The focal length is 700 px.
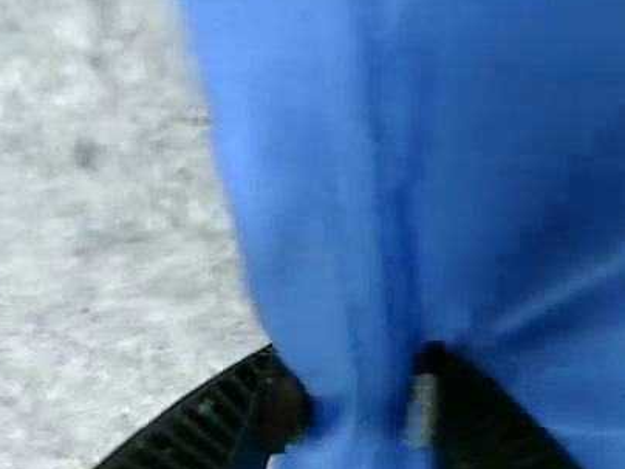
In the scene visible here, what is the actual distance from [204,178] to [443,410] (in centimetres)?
4.9

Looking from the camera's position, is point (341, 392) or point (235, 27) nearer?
point (235, 27)

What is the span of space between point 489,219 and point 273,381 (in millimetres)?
44

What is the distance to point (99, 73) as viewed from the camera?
87 mm

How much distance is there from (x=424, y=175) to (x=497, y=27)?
0.021 metres

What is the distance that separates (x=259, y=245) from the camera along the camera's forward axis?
0.100 m

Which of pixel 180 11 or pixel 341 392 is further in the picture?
pixel 341 392

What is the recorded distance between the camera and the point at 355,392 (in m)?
0.115

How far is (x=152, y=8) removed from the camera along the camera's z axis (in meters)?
0.082

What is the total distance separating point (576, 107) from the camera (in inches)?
3.37

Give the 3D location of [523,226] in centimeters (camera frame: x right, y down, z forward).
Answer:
(2.9, -0.1, 9.7)

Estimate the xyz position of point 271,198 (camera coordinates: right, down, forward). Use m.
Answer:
(-0.006, -0.005, 0.095)

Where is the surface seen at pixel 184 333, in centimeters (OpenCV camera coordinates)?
(-2.1, 1.6, 11.4)

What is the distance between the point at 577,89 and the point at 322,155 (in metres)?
0.032

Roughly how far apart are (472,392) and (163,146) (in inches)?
2.33

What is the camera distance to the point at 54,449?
13.4cm

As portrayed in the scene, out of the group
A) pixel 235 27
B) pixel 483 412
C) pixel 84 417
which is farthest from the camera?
pixel 84 417

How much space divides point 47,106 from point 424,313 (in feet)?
0.200

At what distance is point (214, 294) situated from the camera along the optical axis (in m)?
0.108

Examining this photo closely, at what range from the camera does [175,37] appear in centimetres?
8.4

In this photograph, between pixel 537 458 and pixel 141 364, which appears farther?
pixel 141 364

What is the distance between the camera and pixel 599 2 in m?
0.078

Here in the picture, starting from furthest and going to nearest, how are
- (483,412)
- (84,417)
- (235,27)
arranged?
(84,417), (483,412), (235,27)
